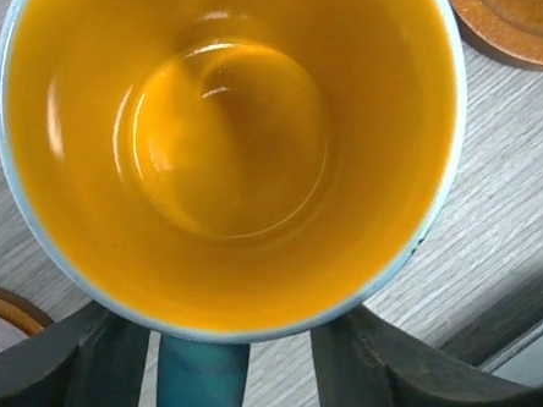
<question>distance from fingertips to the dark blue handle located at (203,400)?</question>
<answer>1.7 in.</answer>
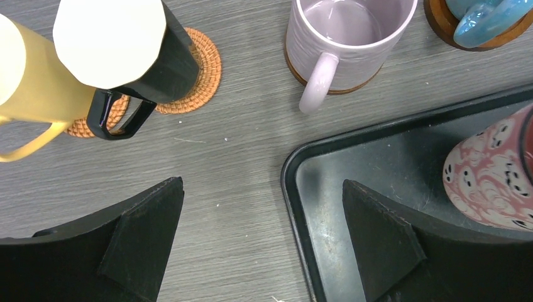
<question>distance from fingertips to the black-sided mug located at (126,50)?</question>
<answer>5.3 in.</answer>
